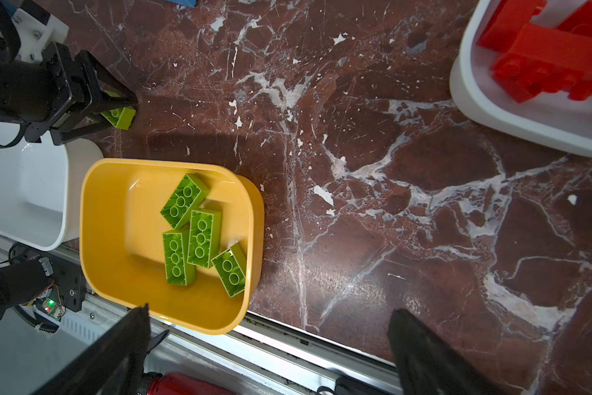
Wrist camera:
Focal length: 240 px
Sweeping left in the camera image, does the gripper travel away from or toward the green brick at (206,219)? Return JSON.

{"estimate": "toward"}

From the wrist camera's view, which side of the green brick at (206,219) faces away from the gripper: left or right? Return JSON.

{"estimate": "left"}

